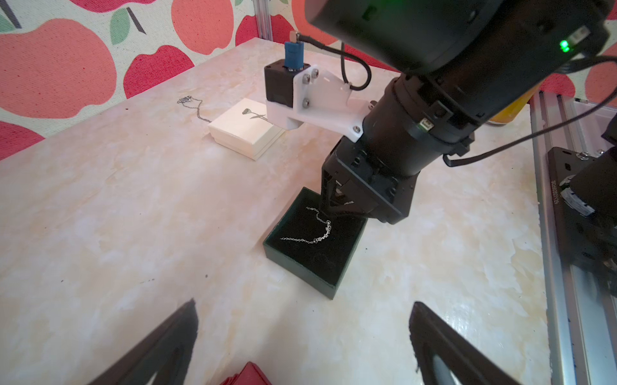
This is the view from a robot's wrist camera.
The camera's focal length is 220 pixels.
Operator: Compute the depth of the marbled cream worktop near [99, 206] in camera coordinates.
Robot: The marbled cream worktop near [99, 206] sits about 27.8cm away.
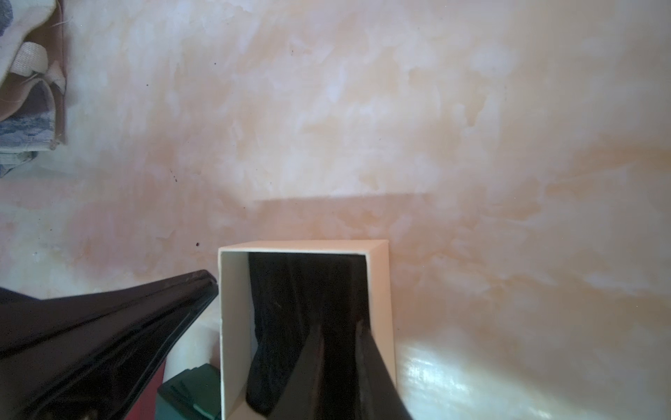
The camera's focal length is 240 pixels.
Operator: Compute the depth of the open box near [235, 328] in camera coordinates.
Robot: The open box near [235, 328] sits about 12.9cm away.
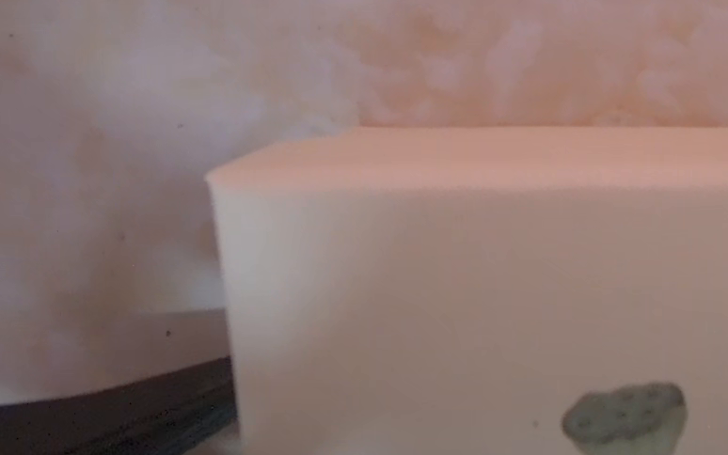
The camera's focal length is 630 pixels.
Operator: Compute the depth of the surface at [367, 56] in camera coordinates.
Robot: The surface at [367, 56] sits about 12.4cm away.
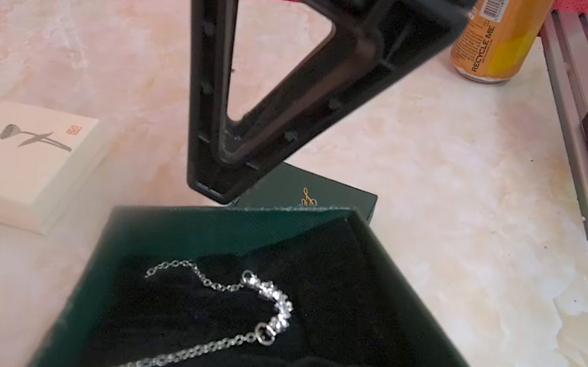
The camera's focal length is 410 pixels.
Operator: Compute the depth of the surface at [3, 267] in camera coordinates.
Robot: The surface at [3, 267] sits about 25.5cm away.
